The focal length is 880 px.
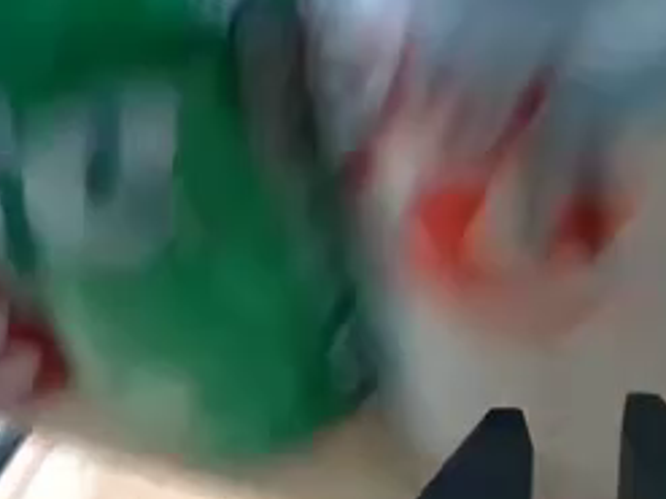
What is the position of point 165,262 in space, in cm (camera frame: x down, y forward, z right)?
(0.2, 13.2, -2.4)

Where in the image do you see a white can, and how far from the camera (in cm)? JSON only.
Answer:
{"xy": [564, 128], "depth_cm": 8.6}

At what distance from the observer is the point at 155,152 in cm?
11.8

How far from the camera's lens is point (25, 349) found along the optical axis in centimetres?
18.4

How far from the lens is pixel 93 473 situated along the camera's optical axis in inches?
14.13

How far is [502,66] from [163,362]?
0.090m

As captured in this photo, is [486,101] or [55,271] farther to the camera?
[55,271]

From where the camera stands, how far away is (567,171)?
0.090 meters

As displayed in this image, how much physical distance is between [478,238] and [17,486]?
31.1 centimetres

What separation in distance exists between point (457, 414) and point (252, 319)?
37 millimetres

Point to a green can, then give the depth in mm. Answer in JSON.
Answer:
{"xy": [133, 157], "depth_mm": 118}

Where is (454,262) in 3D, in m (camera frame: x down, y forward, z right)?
(0.002, 0.106, 0.015)

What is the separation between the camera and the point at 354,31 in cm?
9.7

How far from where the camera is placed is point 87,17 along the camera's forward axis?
0.104 meters

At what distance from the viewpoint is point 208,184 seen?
123 millimetres

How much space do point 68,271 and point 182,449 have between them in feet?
0.182

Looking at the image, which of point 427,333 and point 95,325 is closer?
point 427,333

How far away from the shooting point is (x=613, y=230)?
9.6 centimetres

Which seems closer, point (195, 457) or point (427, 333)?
point (427, 333)
